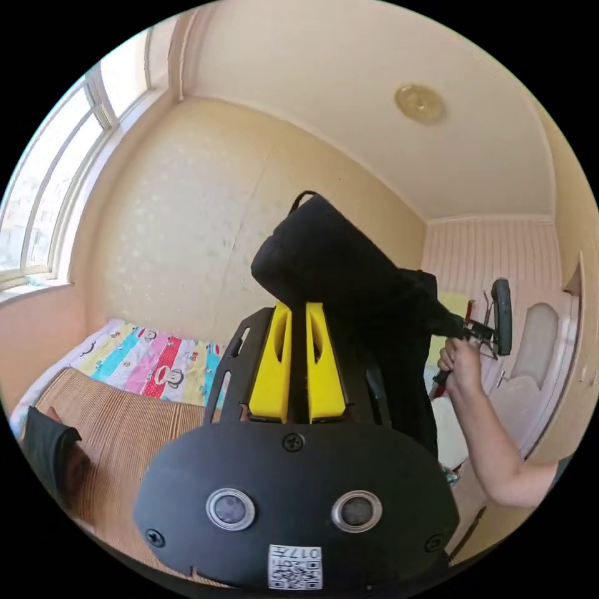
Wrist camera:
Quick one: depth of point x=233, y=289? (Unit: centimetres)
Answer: 147 cm
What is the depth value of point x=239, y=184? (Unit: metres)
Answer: 1.31 m
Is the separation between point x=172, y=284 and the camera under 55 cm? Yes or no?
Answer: No
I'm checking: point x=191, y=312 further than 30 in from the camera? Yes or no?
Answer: Yes
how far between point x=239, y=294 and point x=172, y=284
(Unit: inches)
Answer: 24 in
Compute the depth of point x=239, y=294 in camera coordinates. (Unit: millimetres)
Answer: 1503 mm
